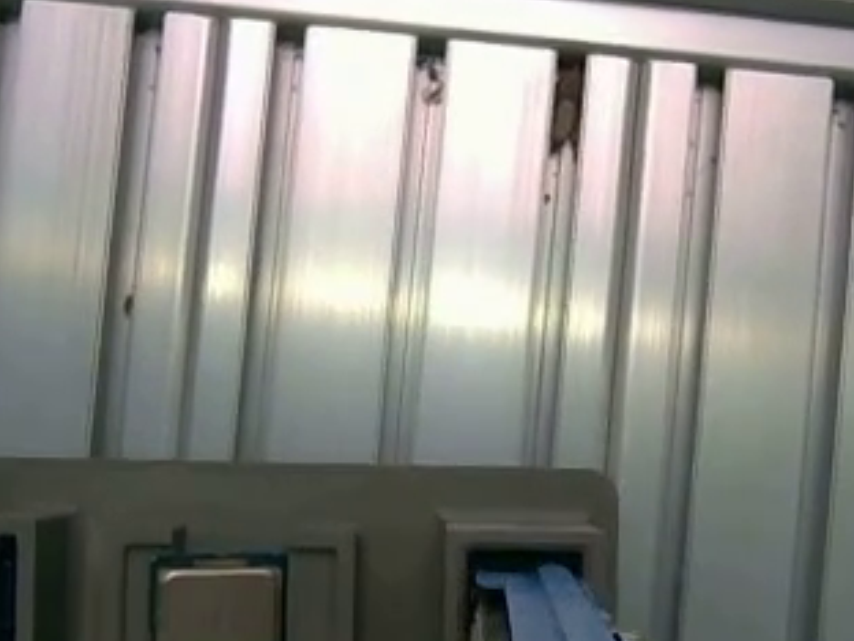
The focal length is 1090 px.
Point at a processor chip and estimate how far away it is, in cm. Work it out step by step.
Pixel: (220, 623)
Edges: (154, 624), (280, 624)
Size in the image = 280 - 154 = 126 px
Physical size ≈ 3.2 cm
Depth = focal length · physical size / size in the image = 1090 · 3.2 / 126 = 27.7 cm
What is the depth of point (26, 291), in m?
0.30
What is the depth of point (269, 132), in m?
0.31
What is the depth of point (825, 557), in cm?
31.0
